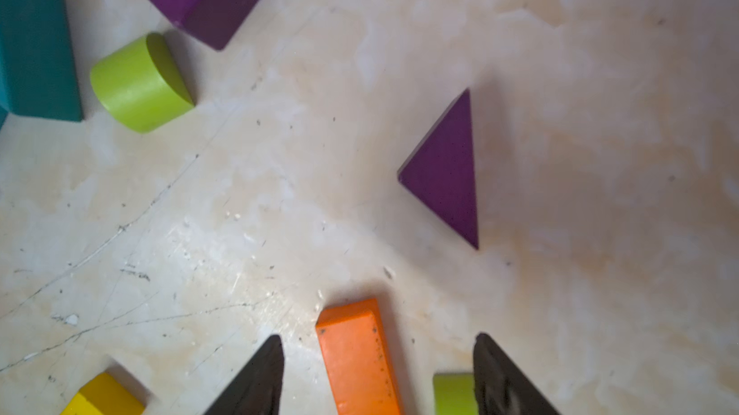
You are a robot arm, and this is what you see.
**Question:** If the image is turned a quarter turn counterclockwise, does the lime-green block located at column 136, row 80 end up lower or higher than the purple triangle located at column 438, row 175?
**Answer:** Lower.

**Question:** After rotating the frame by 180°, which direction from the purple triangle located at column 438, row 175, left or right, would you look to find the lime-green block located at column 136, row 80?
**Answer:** Right.

